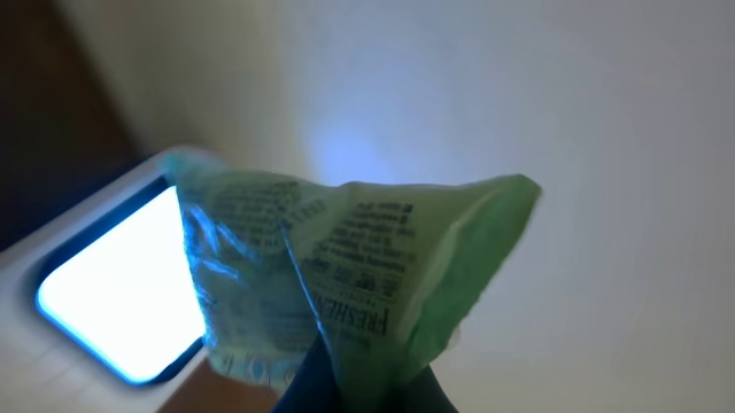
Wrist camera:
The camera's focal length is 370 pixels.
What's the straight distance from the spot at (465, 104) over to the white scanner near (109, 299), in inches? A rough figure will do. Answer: 7 inches
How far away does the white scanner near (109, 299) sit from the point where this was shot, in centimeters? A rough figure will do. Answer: About 15 centimeters.
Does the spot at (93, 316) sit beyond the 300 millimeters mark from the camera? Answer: nope
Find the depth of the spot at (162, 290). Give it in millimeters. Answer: Its depth is about 162 millimeters.
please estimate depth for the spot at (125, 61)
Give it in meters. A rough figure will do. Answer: I'd estimate 0.23 meters.
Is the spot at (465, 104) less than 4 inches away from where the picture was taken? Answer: nope
